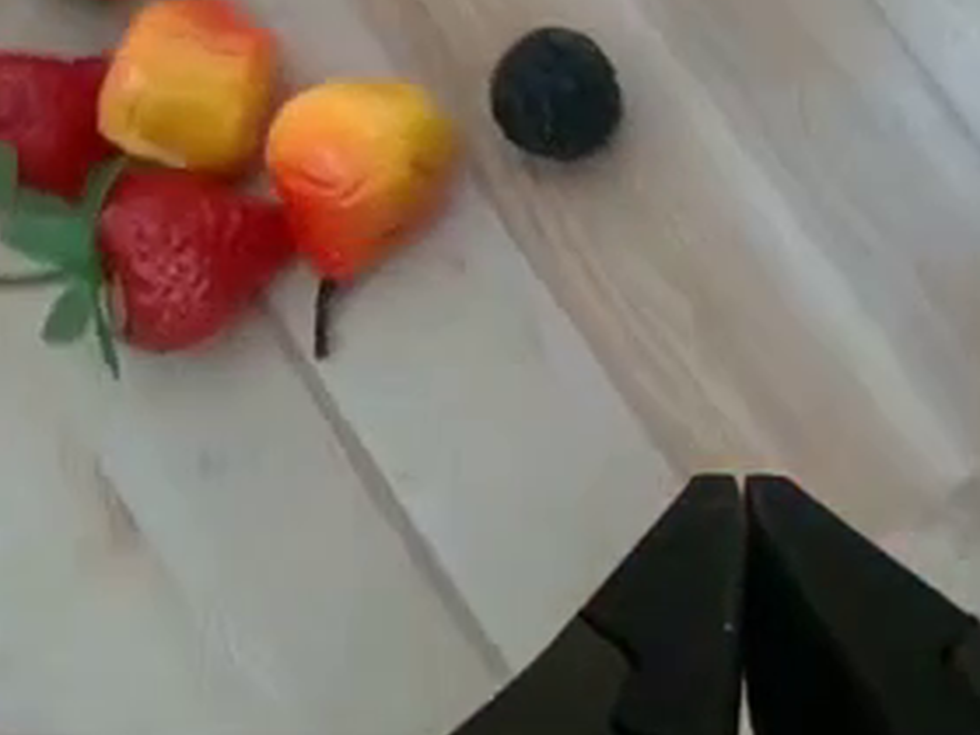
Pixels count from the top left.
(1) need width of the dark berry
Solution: The dark berry: about 2.2 cm.
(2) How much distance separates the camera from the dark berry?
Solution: The dark berry sits about 19.1 cm away.
